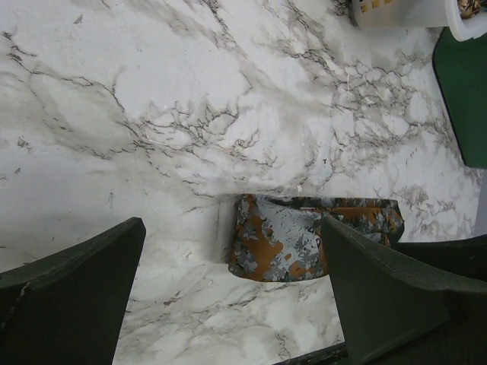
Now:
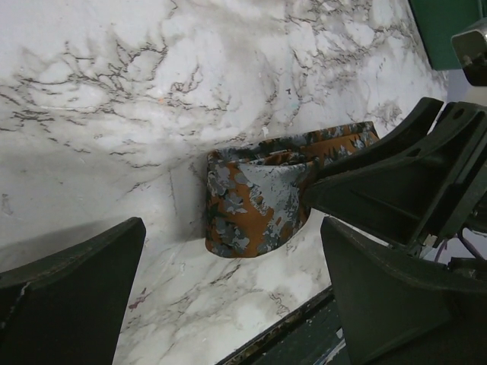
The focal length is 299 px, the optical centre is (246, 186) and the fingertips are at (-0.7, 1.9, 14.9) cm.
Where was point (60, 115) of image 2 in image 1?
[159, 147]
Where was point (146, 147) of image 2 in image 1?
[207, 181]
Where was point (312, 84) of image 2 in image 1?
[345, 159]
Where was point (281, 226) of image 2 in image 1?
[290, 262]
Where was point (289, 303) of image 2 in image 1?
[292, 348]
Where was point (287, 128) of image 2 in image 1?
[318, 191]
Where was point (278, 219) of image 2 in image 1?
[287, 254]
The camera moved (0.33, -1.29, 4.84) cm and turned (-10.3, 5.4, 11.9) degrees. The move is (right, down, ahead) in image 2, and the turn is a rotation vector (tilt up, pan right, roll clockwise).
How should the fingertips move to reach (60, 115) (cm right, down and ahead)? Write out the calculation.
Match in image 1: (159, 147)
Lens distortion: small
Corrected for the turn = (159, 147) rotated by (10.3, -5.4, -11.9) degrees = (111, 112)
Shift in x = 111 - 60 = 51 px
Pixels from centre = 111 - 246 = -135 px
Depth = (focal length × move right - pixels from centre × move ahead) / shift = (299 × 0.33 - (-135) × 4.84) / 51 = (98.67 - (-653.4)) / 51 = 752.07 / 51 = 14.7 cm
Right of the camera = (x - centre x) × depth / focal length = (60 - 246) × 14.7 / 299 = -9.1 cm
Down from the camera = (y - centre y) × depth / focal length = (115 - 186) × 14.7 / 299 = -3.5 cm
From the fingertips = (right, down, depth) - fingertips = (-9.1, -3.5, 14.7) - (-0.7, 1.9, 14.9) = (-8.4, -5.4, -0.2) cm
Would the fingertips close on that exact spot? no
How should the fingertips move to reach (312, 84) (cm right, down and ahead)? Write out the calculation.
Match in image 1: (345, 159)
Lens distortion: small
Corrected for the turn = (345, 159) rotated by (10.3, -5.4, -11.9) degrees = (305, 88)
Shift in x = 305 - 312 = -7 px, too small to triangulate
Depth by eye ≈ 28.5 cm
Right of the camera = (x - centre x) × depth / focal length = (312 - 246) × 28.5 / 299 = 6.3 cm
Down from the camera = (y - centre y) × depth / focal length = (84 - 186) × 28.5 / 299 = -9.7 cm
From the fingertips = (right, down, depth) - fingertips = (6.3, -9.7, 28.5) - (-0.7, 1.9, 14.9) = (7.0, -11.6, 13.6) cm
Would the fingertips close on that exact spot? no
